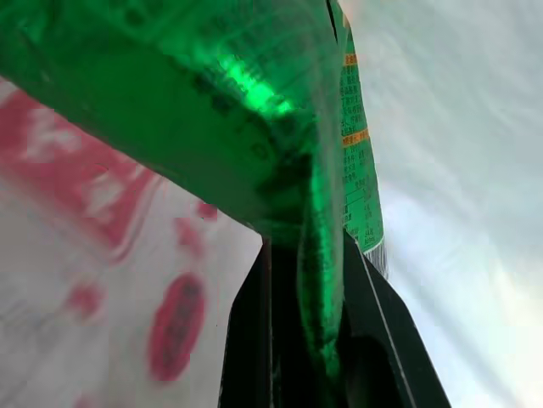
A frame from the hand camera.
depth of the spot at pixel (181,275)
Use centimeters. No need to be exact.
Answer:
It's about 21 centimeters away.
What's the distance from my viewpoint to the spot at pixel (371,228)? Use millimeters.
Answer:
Somewhere near 128 millimeters.
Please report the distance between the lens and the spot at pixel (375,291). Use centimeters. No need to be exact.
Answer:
7 centimeters, roughly.
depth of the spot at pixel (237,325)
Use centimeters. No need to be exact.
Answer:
Roughly 6 centimeters.
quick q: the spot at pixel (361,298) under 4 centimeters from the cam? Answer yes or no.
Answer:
No
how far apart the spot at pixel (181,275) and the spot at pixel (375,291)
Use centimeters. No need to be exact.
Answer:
16 centimeters or so.
